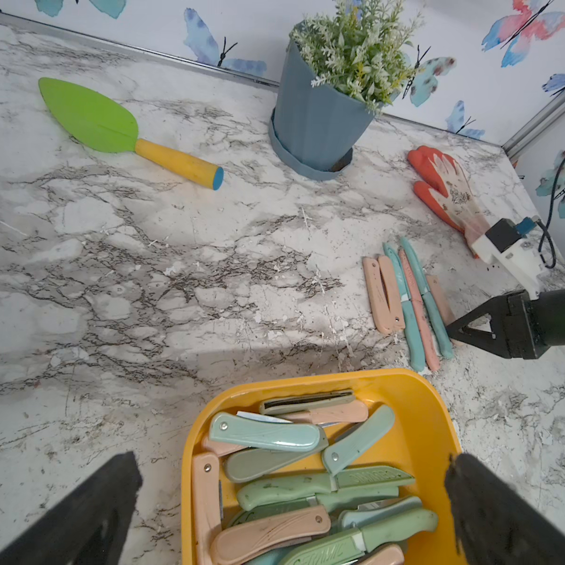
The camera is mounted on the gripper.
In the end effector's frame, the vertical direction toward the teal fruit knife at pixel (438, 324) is down.
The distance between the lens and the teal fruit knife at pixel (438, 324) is 428 millimeters.
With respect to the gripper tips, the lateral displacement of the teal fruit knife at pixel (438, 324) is 204 millimeters to the right.
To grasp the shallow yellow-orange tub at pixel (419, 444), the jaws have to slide right.
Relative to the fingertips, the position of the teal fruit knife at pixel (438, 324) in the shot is higher.
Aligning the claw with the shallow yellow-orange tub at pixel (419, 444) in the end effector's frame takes 137 millimeters to the right and 195 millimeters down.
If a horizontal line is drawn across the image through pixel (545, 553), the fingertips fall above it.
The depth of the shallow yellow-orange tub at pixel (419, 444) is 328 millimeters.
